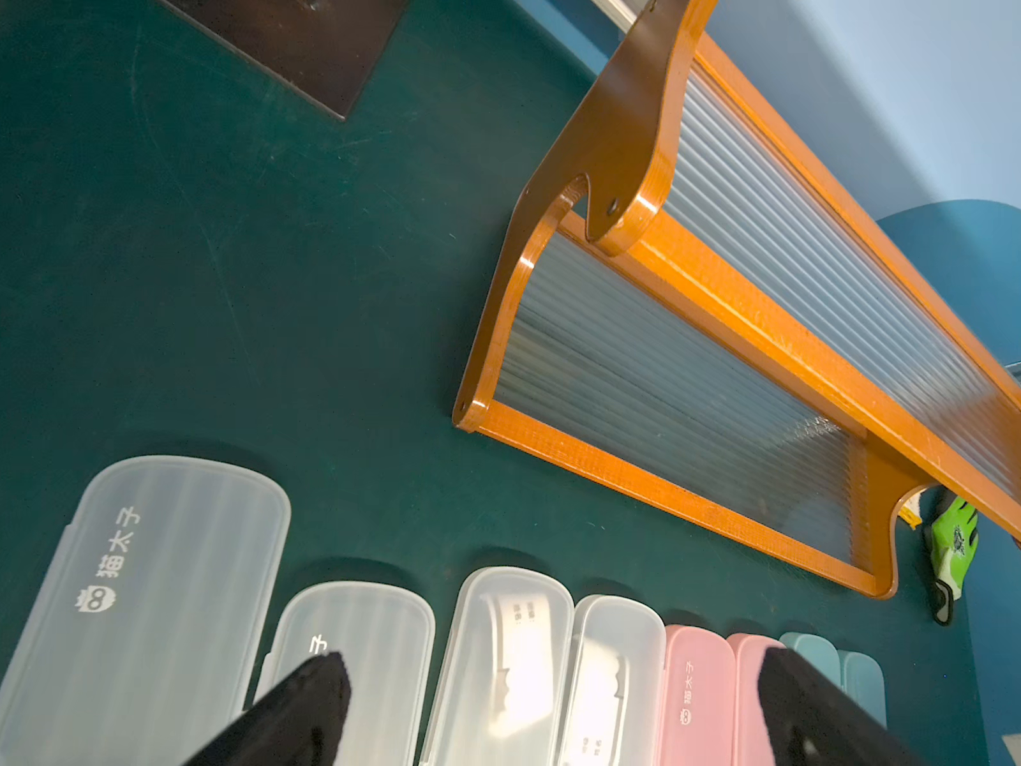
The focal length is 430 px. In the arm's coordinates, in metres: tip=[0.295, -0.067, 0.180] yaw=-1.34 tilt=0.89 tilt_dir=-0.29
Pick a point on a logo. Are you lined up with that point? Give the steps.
Logo: at (97, 597)
Where the gripper would land, going straight down: (395, 581)
Offset right in the image ≈ -0.115 m
Offset up in the image ≈ 0.001 m
Image right, in the arm's axes = (cos(yaw), sin(yaw)) = (cos(-1.34), sin(-1.34)) = (0.229, -0.973)
Image up, in the arm's axes = (-sin(yaw), cos(yaw)) = (0.973, 0.229)
Move = offset right × image right + offset up × image up = -0.115 × (0.229, -0.973) + 0.001 × (0.973, 0.229) = (-0.025, 0.112) m
Target = tip + move = (0.295, -0.067) + (-0.025, 0.112) = (0.270, 0.045) m
Length of the move = √((-0.025)² + 0.112²) = 0.115 m
Lined up (within 0.02 m)? 0.115 ≥ 0.02, so no
